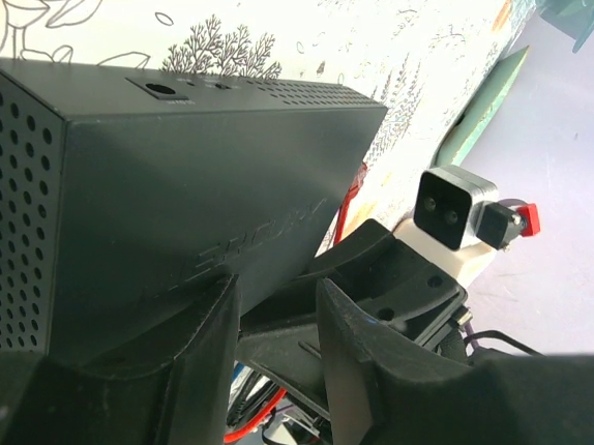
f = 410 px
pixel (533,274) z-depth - 69.4 centimeters
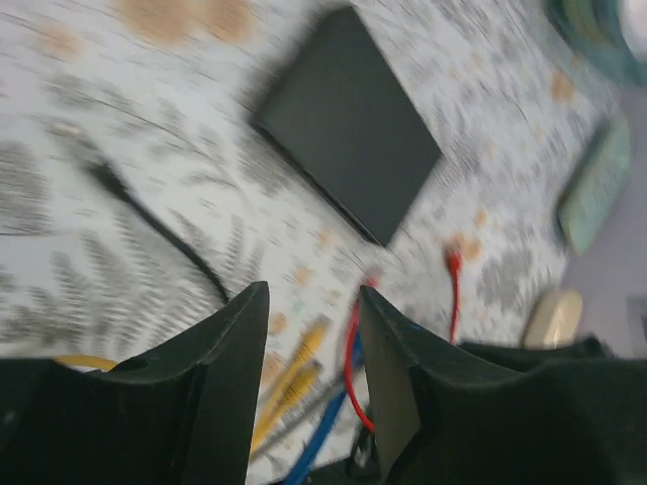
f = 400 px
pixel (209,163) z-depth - 24.8 centimeters
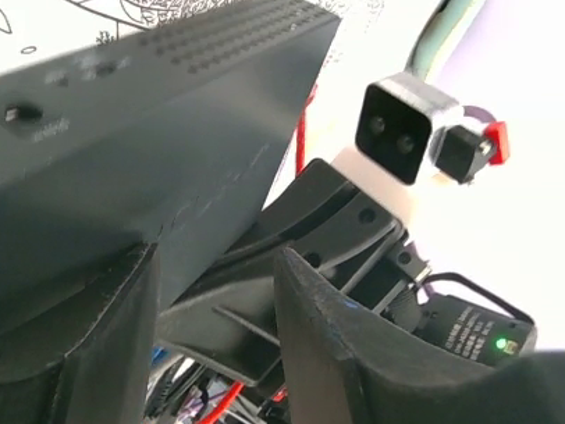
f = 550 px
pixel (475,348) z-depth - 28.8 centimeters
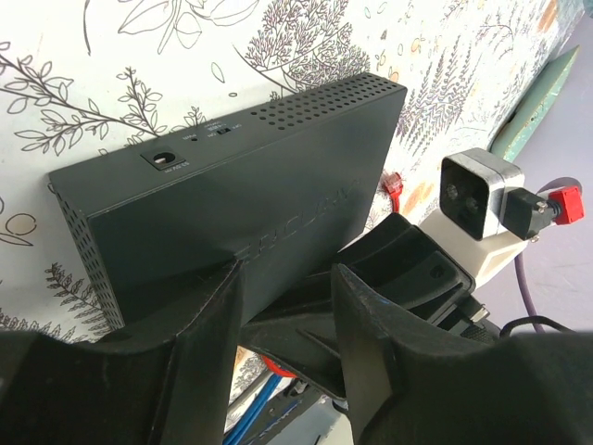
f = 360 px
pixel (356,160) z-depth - 17.9 centimeters
